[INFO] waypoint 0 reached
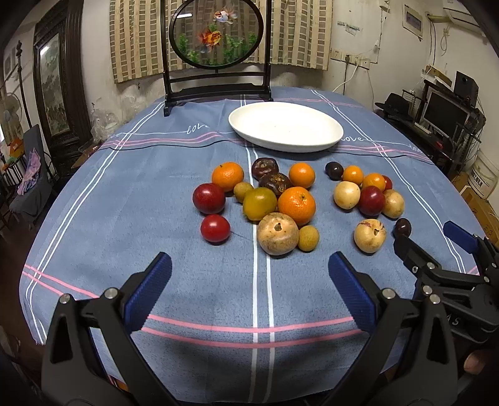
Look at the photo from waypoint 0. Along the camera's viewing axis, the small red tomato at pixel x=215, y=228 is 19.7 centimetres out.
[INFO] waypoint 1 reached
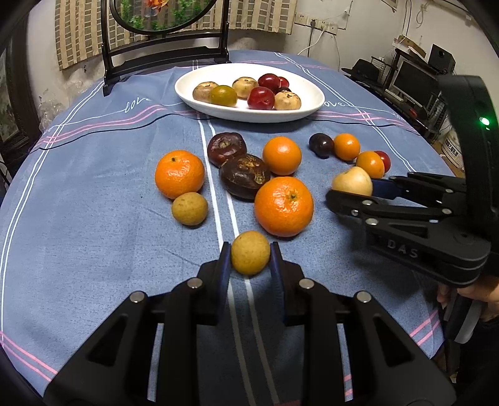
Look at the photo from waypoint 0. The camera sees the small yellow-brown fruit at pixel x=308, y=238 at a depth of 19.1 centimetres.
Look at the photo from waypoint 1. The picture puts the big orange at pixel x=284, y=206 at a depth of 12.8 centimetres.
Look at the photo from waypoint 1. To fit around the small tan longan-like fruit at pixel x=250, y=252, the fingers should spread 2.3 centimetres.
